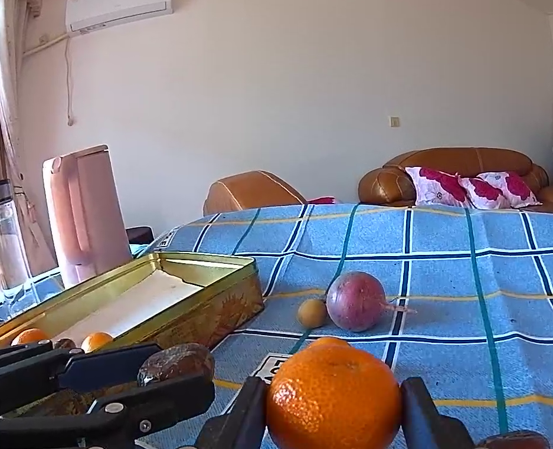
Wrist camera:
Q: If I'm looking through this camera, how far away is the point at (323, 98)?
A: 270.8 cm
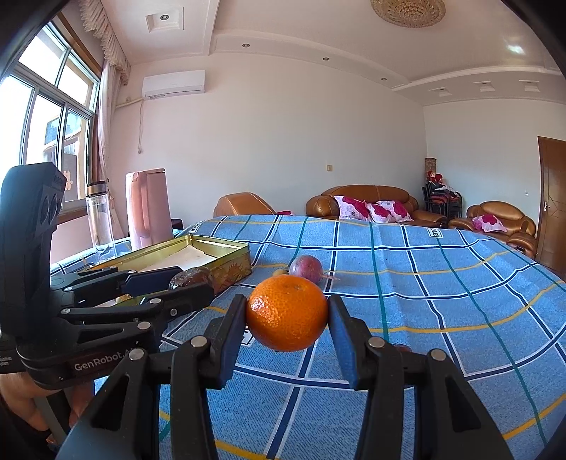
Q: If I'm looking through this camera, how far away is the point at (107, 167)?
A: 173.7 cm
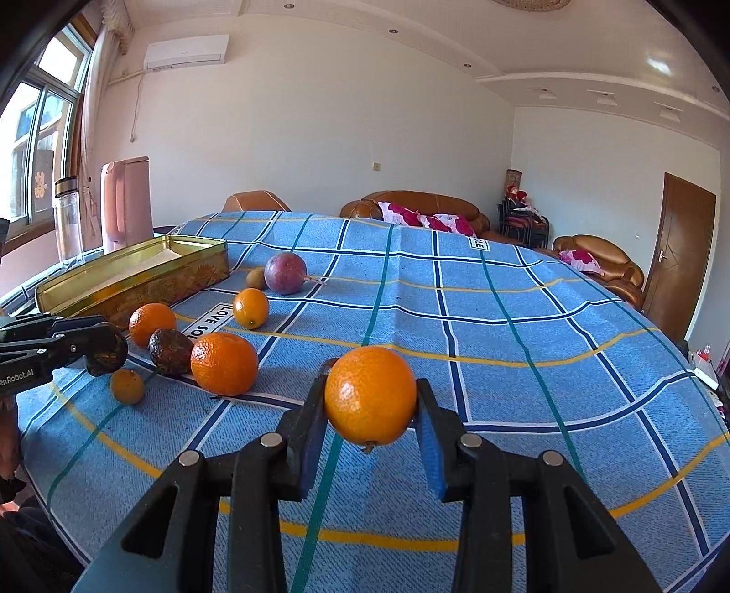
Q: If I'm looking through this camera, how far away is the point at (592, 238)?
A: 261.9 cm
